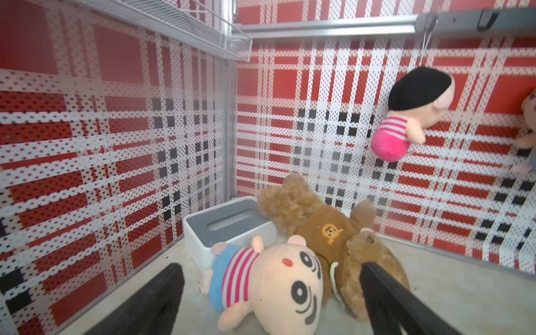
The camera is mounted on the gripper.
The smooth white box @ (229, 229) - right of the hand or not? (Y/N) N
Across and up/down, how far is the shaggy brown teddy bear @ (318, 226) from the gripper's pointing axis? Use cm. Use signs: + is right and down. [9.3, 17.3]
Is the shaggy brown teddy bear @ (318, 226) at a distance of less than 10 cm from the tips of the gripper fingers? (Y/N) N
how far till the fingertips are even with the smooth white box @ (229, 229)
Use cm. 22.0
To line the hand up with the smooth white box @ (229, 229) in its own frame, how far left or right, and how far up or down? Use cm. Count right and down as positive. [-8.3, 18.8]
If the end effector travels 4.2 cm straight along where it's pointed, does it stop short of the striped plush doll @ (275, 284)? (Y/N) Y
